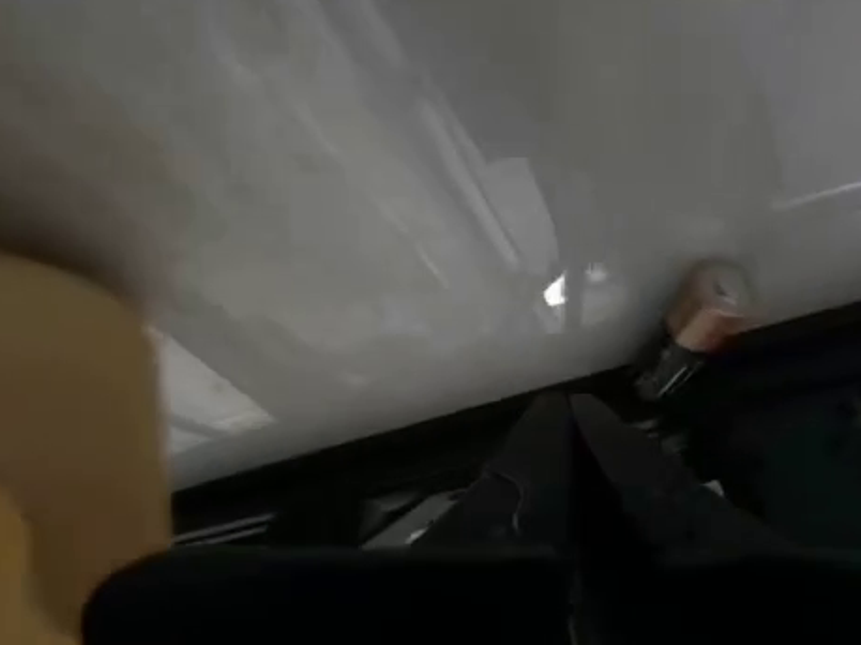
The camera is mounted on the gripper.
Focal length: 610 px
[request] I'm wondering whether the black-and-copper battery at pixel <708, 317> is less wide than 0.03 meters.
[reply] Yes
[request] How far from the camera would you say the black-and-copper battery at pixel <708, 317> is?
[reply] Approx. 5.2 inches
